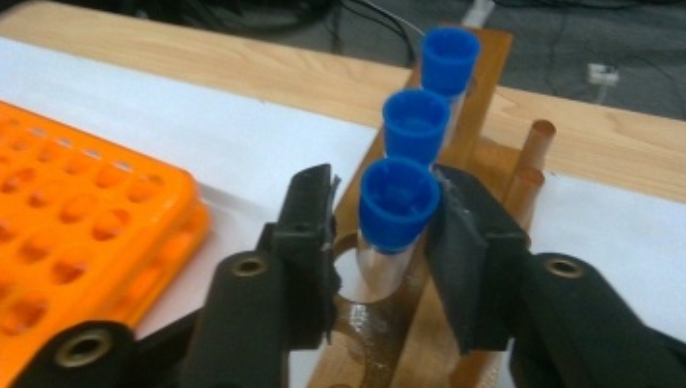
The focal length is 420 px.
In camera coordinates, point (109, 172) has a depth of 20.9 cm.
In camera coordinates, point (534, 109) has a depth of 31.0 cm.
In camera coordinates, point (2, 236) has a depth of 18.9 cm.
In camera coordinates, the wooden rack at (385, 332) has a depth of 11.0 cm.
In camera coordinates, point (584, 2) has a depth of 151.9 cm.
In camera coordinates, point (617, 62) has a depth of 129.6 cm.
